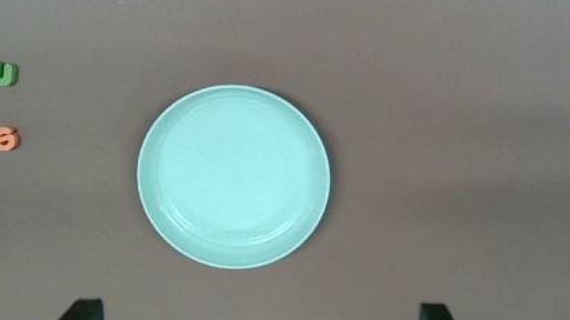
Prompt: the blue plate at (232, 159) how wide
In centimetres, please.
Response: It measures about 19.7 centimetres.

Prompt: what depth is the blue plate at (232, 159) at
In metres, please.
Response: Close to 0.567 metres.

